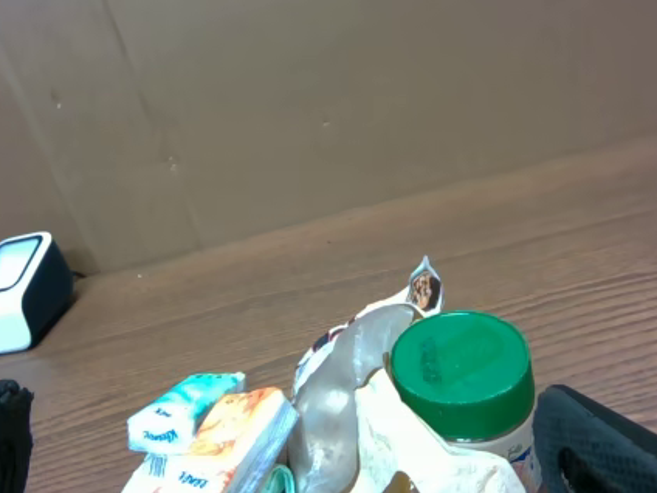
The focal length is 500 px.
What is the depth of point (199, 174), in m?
0.614
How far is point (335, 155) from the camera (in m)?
0.602
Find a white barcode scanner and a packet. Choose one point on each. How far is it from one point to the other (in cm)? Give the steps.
White barcode scanner: pixel (14, 301), depth ~ 51.8 cm
Packet: pixel (163, 425), depth ~ 30.8 cm
Gap in the image plane ~ 21.4 cm
Depth gap = 51.8 - 30.8 = 21.0 cm
Straight-line distance = sqrt(gap in the image plane**2 + depth gap**2) = sqrt(21.4**2 + 21.0**2) = 30.0 cm
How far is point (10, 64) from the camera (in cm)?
56.1
